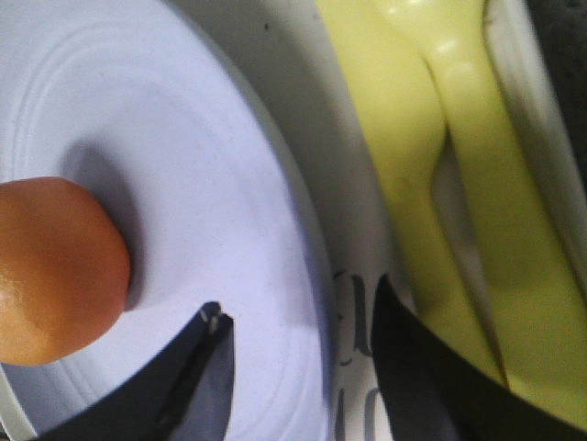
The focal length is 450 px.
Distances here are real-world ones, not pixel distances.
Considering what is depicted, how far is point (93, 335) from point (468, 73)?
150 mm

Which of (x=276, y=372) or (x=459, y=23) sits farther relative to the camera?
(x=276, y=372)

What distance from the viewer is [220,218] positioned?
0.505 feet

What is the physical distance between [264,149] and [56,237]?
0.080 m

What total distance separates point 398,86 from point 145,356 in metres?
0.153

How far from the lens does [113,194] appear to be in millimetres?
182

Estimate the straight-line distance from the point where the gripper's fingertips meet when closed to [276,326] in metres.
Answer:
0.032

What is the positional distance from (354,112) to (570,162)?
2.04 inches

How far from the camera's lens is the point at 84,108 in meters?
0.182

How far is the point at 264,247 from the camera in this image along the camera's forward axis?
0.144 meters

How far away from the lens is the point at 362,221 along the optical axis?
0.410ft

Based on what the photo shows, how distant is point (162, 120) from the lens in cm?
15.8

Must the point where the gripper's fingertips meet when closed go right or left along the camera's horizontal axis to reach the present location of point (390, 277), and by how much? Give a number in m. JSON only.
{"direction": "right", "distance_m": 0.024}

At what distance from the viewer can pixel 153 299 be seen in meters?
0.182

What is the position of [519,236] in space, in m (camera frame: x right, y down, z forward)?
(0.049, 0.006, 0.098)

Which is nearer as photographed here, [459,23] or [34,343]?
[459,23]

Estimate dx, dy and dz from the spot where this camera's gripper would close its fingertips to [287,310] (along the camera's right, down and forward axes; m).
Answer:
(-0.004, 0.000, 0.027)

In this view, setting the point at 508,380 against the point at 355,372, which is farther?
the point at 355,372

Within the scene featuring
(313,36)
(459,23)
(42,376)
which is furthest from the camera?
(42,376)

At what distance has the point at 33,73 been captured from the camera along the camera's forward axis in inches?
7.68

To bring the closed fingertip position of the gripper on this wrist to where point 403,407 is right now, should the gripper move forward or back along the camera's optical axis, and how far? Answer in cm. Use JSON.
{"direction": "back", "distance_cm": 2.7}

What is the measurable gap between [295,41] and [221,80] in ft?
0.084

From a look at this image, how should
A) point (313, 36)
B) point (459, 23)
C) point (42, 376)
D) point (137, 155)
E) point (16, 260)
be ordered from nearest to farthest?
point (459, 23)
point (313, 36)
point (16, 260)
point (137, 155)
point (42, 376)

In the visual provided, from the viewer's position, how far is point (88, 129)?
0.602 feet

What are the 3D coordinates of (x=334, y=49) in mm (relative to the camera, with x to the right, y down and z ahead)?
(12, -42, 120)

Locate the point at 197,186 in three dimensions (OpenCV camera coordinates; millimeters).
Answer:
(-32, -8, 156)

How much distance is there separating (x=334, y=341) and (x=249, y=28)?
0.096 m
